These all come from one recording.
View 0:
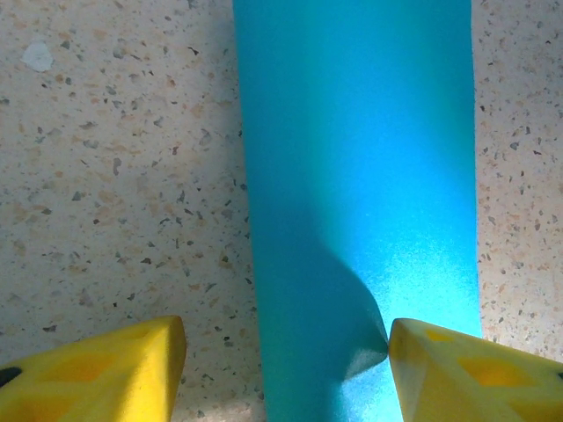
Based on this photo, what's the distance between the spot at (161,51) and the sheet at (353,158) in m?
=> 0.068
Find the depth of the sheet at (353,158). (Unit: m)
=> 0.090
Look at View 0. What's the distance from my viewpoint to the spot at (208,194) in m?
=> 0.107
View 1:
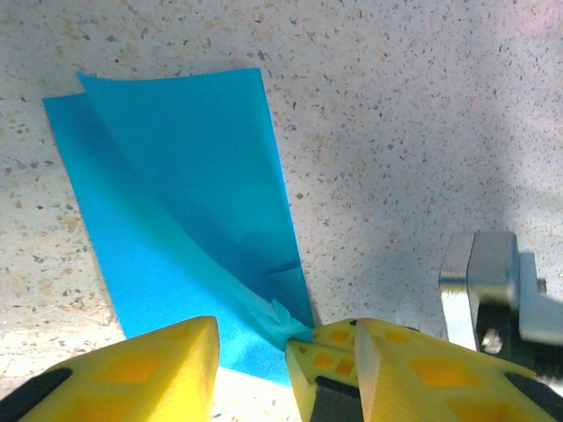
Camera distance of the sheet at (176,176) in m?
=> 0.158
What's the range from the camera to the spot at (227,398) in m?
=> 0.184
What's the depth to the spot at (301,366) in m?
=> 0.170
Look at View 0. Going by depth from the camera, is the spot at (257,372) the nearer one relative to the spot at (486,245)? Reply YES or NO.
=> YES
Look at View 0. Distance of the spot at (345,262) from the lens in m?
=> 0.089
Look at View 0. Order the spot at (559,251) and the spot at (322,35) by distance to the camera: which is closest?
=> spot at (322,35)
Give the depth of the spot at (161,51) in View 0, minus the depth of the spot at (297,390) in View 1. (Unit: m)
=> -0.068
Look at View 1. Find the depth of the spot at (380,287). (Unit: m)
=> 0.225
